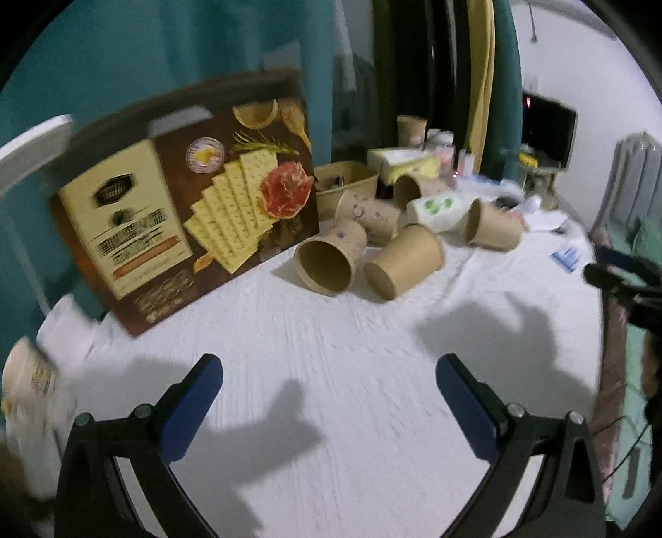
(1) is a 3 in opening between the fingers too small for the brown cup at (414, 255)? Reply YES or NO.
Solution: NO
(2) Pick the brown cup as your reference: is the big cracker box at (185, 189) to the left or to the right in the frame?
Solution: left
